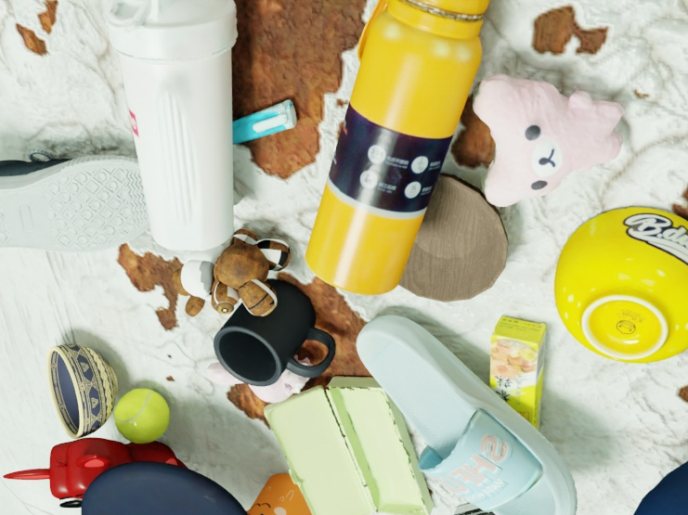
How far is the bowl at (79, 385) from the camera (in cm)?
101.6
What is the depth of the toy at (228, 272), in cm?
78.4
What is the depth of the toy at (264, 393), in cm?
85.8
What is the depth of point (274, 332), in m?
0.769
